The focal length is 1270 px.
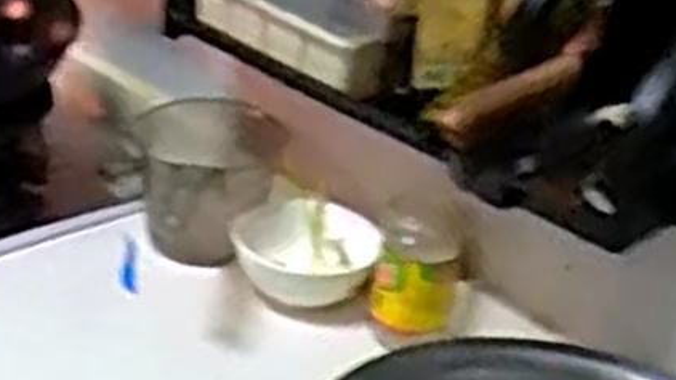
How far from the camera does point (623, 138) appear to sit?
2.803 ft

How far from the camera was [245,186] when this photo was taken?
3.674 feet

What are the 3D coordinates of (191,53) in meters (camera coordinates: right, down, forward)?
(-0.161, -0.149, 1.393)

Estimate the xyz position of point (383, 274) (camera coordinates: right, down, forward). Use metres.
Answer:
(0.037, 0.070, 1.037)

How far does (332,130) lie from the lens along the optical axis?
3.720ft

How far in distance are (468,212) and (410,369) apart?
0.26m

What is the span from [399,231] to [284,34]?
0.21 m

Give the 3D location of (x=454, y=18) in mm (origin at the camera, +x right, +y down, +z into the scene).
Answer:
(85, -126, 946)

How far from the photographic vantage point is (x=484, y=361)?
86.3 centimetres

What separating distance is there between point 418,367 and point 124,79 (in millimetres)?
639

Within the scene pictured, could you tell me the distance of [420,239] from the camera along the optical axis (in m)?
1.01

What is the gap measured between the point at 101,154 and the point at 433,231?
14.29 inches

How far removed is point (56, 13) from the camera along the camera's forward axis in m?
1.23

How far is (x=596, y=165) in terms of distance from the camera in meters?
0.85

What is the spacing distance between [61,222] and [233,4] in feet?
0.84

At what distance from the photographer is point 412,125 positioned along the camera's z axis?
95.5 centimetres

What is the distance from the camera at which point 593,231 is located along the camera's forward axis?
87.8 centimetres
